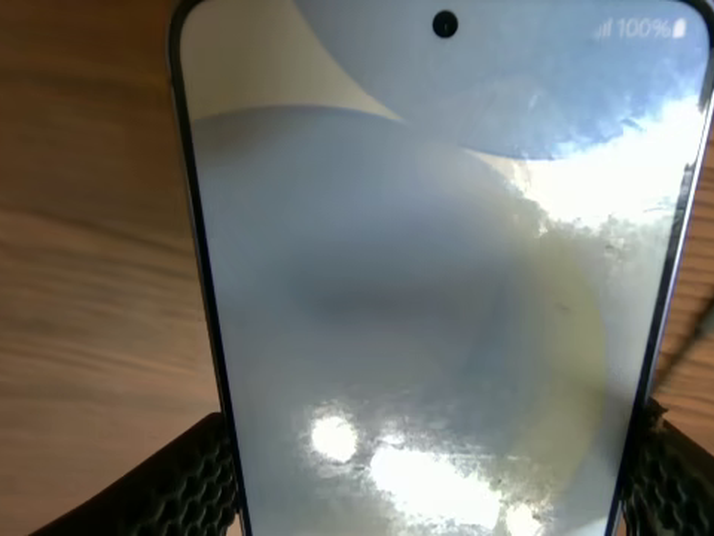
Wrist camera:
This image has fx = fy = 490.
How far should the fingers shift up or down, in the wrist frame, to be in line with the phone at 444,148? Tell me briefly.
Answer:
Roughly 5.7 cm up.
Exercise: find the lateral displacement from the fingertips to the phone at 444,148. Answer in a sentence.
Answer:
It's 0.6 cm to the right.
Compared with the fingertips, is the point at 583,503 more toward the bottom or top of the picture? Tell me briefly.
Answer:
The point at 583,503 is closer to the bottom edge than the fingertips.
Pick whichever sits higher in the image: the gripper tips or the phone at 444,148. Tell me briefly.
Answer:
The phone at 444,148 is higher in the image.
